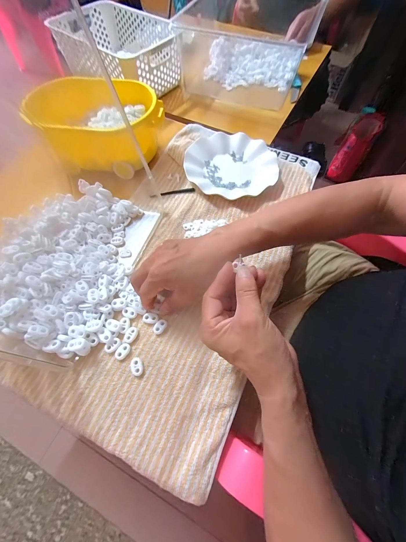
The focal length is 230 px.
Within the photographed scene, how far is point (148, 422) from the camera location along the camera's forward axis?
281mm

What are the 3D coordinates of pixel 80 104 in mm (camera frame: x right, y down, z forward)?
(-259, -352, 487)

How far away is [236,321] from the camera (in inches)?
9.01

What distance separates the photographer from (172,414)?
0.934 ft

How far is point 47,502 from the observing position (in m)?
0.630

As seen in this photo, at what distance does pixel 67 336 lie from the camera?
0.302 meters

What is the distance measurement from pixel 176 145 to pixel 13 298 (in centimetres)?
42.1

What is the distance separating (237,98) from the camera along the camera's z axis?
2.040 feet

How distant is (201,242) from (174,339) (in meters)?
0.142

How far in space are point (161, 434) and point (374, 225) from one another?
38.0cm

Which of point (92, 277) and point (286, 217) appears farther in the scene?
point (92, 277)

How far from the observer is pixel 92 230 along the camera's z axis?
1.270ft

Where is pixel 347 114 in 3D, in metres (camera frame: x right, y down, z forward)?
(0.958, -1.039, 1.532)

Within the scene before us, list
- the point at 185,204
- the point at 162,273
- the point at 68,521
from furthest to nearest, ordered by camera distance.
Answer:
the point at 68,521, the point at 185,204, the point at 162,273

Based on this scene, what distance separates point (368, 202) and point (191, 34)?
867 mm

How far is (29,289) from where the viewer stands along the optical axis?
1.004 ft

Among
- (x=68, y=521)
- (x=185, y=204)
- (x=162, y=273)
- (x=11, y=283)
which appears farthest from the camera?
(x=68, y=521)

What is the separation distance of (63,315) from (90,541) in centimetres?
70.4

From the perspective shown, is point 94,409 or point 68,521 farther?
point 68,521

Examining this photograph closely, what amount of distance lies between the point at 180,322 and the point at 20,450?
2.531ft

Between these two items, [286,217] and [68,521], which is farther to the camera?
[68,521]

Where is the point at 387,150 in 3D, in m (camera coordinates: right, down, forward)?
(0.838, -0.549, 1.049)

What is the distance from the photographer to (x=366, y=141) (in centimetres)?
105.6
